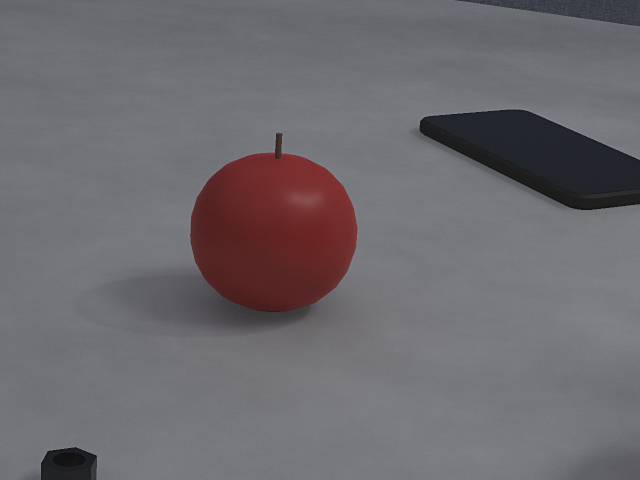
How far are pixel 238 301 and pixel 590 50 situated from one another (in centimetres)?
59.2

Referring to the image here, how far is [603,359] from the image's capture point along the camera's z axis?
69.6 centimetres

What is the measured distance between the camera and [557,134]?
0.983 metres

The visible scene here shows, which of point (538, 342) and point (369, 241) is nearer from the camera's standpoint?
point (538, 342)

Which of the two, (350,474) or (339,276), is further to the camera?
(339,276)

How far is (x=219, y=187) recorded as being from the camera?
2.301ft

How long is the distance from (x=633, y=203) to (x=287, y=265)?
0.871 ft

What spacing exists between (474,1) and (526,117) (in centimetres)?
254.0

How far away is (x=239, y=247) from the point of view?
69.0 cm

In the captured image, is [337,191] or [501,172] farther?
[501,172]

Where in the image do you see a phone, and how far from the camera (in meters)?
[542, 156], 0.939 meters

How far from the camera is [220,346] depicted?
0.684m

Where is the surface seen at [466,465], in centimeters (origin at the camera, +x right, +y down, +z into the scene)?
(4.9, 7.6, 59.9)

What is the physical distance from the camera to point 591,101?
1.095m

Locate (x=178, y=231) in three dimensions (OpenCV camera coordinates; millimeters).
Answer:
(-65, -4, 811)

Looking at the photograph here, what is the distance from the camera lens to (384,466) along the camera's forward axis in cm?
59.4

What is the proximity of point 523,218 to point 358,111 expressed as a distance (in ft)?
0.661

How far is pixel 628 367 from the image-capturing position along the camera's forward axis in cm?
69.0
